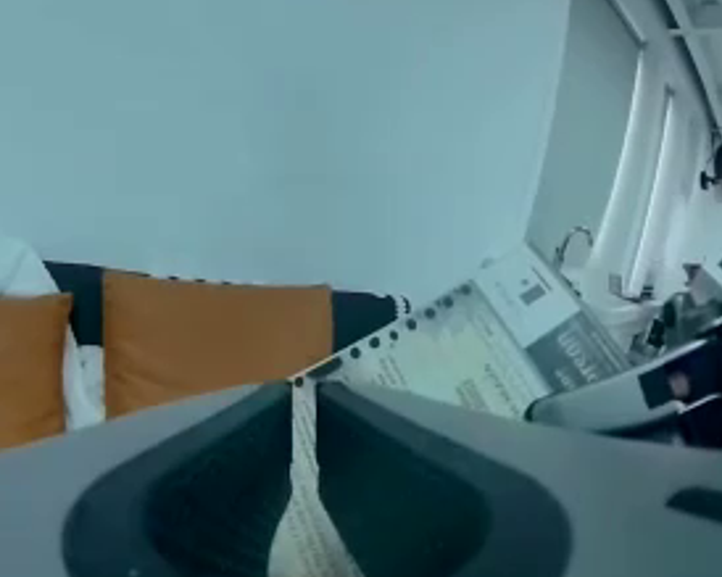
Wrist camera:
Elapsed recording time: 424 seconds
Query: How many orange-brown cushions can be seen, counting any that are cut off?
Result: There are two orange-brown cushions in view.
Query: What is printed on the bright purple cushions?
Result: The cushions are orange-brown, not purple, and look plain.
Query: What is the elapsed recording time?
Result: 424 seconds
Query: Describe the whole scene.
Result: A gripper's view shows a dark, hollow shape at the bottom with a pale printed strip running down its middle. Behind it are cushions against something dark, a tilted printed item with a row of dark dots along its edge, and a pale wall. On the right, the view bends into a cluttered, bright part of the room.
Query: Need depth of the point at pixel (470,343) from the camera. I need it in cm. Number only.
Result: 25.9
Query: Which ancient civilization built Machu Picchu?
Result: The Inca
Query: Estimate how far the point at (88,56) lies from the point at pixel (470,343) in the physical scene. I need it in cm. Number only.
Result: 83.7
